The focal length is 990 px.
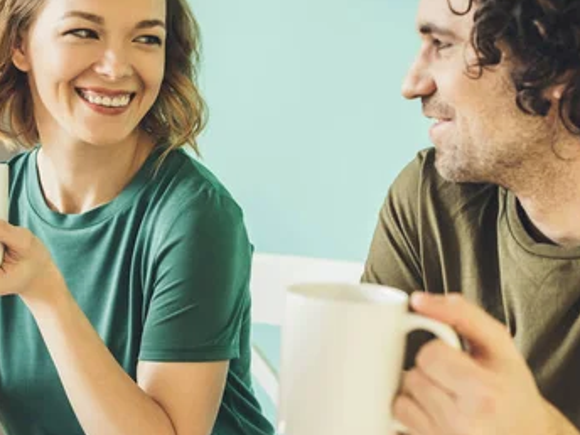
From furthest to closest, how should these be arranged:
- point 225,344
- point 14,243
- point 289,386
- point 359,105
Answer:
point 359,105 → point 225,344 → point 14,243 → point 289,386

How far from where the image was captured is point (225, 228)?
143 cm

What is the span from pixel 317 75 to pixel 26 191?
118 cm

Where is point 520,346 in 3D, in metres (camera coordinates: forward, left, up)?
(1.19, -0.28, -0.16)

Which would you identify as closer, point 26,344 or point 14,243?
point 14,243

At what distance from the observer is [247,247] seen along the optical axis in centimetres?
148

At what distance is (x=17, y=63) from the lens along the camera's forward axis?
1.62 metres

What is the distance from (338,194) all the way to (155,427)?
1.43 m

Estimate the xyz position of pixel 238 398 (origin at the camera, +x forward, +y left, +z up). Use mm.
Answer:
(1546, 81, -284)

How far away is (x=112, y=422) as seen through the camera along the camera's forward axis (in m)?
1.26

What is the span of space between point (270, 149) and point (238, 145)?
4.2 inches

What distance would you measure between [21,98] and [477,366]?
1179 millimetres

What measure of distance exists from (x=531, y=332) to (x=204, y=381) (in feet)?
1.47

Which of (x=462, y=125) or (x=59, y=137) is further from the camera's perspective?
(x=59, y=137)

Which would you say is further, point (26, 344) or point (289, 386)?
point (26, 344)

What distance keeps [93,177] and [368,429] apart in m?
0.94

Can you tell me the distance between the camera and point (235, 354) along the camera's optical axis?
1399 mm

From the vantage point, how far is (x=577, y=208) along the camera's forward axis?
1.19m

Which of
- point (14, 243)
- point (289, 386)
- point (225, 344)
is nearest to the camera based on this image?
point (289, 386)

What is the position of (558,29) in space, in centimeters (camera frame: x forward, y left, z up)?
(118, -32, 22)

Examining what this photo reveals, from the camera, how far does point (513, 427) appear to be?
777 mm

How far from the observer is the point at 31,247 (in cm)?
119

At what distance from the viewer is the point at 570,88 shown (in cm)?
119
